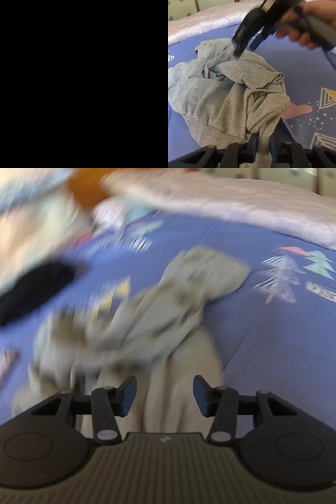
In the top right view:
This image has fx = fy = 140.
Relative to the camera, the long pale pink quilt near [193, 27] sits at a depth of 84 centimetres.
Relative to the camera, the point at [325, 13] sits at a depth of 17 centimetres.
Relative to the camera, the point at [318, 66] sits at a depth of 31 centimetres.
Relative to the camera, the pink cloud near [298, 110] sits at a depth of 21 centimetres.
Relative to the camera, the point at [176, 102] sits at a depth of 23 centimetres.
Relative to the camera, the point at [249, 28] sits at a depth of 22 centimetres.
